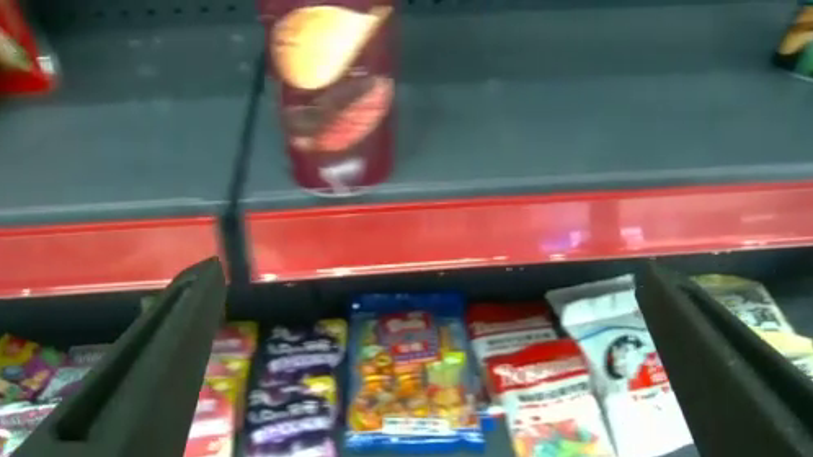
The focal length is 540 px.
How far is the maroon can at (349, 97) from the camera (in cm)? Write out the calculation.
Real size ≈ 5.9 cm
Edges: (278, 97), (394, 97)
Size in the image = 394 − 278 = 116 px
Depth = focal length × real size ÷ size in the image = 540 × 5.9 ÷ 116 = 27.5 cm
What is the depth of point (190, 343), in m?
0.106
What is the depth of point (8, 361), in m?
0.720
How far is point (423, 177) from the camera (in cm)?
31.6
